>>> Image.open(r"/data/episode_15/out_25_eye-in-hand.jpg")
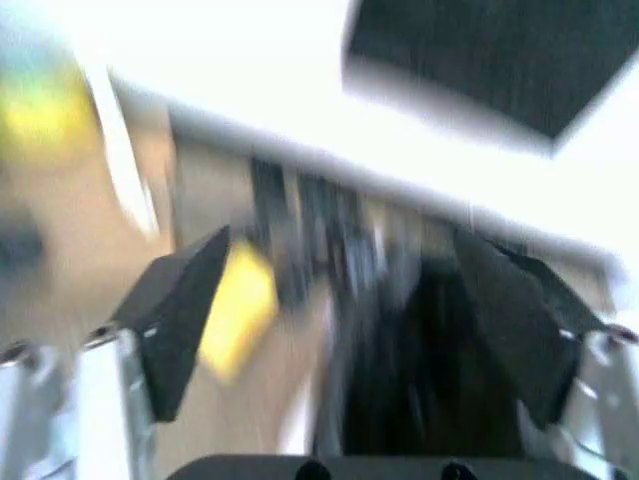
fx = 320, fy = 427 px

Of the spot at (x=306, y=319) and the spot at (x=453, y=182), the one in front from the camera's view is the spot at (x=306, y=319).
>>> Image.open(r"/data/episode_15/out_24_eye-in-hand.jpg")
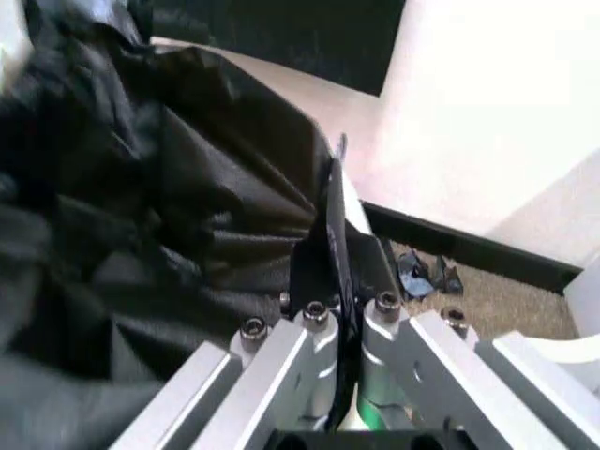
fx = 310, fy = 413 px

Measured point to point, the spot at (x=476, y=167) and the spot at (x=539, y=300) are 28.8 cm apart.
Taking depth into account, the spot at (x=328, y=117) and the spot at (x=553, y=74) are 26.6 cm apart.
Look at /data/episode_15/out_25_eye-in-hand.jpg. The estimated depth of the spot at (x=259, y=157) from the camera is 53.4 cm.
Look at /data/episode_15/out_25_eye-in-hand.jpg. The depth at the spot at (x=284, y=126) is 50.7 cm.
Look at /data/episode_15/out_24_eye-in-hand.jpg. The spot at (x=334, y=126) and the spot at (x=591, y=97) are 30.2 cm apart.
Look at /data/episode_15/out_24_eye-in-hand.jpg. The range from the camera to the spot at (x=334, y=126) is 44.0 cm.
